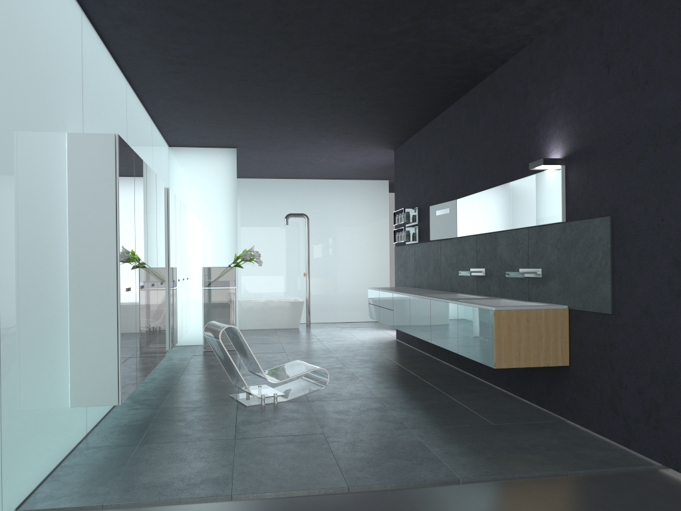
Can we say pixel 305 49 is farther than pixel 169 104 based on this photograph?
No

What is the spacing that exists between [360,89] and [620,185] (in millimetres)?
3964

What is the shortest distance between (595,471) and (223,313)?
7.45 metres

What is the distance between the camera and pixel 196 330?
1122cm

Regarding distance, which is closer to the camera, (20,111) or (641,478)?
(20,111)

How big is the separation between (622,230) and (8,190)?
4.41 metres

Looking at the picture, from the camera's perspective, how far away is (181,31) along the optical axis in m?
5.77

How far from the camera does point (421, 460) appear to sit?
446cm

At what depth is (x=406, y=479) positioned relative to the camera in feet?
13.3

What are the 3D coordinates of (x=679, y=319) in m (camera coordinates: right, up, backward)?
(2.35, -0.36, -4.09)

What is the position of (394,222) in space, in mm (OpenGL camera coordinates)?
(991, 847, -10914)

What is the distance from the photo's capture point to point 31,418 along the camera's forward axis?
391 cm

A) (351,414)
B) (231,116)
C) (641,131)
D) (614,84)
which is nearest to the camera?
(641,131)

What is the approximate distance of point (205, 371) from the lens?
8407 millimetres

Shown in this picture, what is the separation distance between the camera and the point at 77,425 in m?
4.96

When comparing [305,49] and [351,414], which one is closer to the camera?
[351,414]

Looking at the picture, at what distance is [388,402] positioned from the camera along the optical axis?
6.34m

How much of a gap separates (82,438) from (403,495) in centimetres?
293

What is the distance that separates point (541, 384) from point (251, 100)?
17.2 feet

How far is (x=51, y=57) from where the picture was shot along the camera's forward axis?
440 centimetres

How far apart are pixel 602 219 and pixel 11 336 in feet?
14.7

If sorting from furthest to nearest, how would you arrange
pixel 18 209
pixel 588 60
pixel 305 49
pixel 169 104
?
1. pixel 169 104
2. pixel 305 49
3. pixel 588 60
4. pixel 18 209

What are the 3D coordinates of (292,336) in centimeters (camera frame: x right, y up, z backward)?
(-103, -145, -1258)
